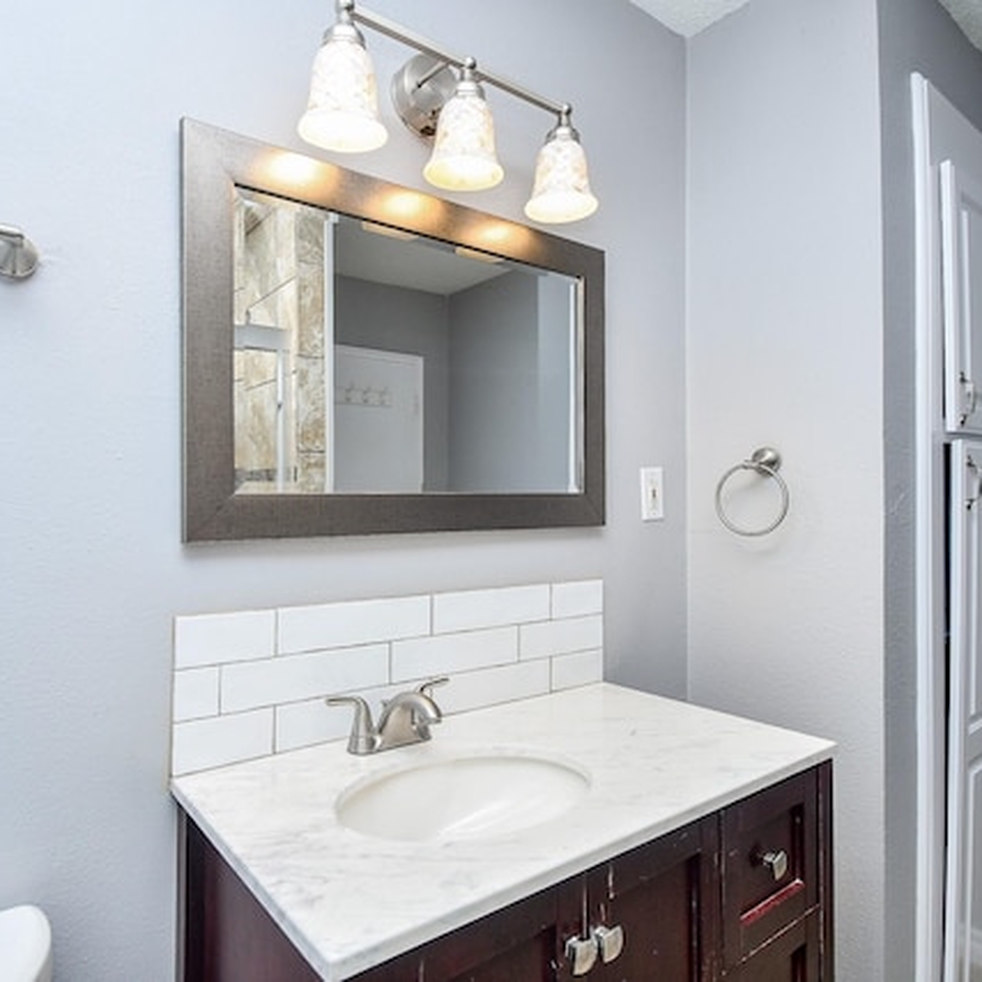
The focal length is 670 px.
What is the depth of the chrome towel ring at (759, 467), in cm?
144.8
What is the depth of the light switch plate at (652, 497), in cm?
156.3
